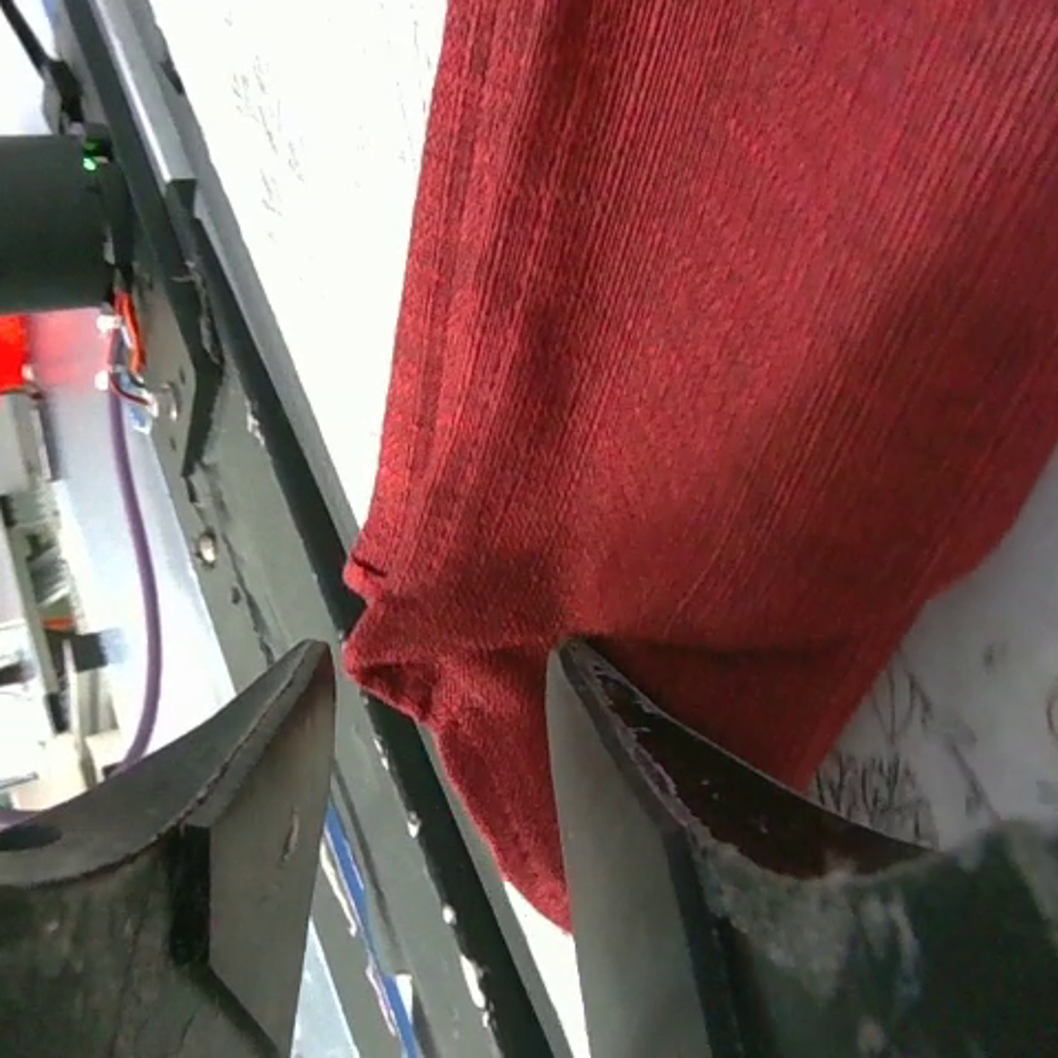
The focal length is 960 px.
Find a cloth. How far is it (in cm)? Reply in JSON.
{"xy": [803, 225], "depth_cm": 9.5}
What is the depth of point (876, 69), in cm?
8.5
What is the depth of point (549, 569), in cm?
14.1
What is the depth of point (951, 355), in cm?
8.6
